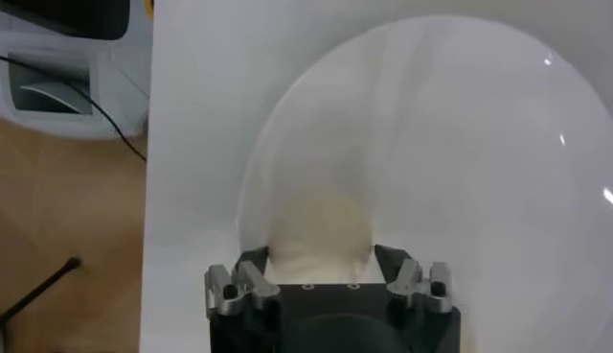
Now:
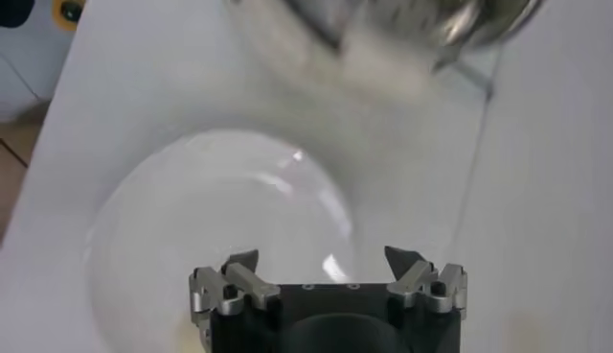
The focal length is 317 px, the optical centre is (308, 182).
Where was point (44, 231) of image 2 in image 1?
[183, 225]
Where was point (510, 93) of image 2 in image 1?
out of view
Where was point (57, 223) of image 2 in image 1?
[195, 213]
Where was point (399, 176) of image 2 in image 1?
out of view
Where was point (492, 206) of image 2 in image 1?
out of view
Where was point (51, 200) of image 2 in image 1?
[181, 182]
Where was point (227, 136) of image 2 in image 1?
[394, 35]
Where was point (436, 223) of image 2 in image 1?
out of view
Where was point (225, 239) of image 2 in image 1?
[414, 200]
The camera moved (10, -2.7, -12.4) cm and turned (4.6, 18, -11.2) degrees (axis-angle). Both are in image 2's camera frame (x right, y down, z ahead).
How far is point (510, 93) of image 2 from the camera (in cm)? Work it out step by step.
Match in image 1: out of view, so can't triangulate
Depth by eye ~ 54.0 cm
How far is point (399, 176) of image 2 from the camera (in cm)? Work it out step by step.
Match in image 1: out of view, so can't triangulate
Depth by eye ~ 49.3 cm
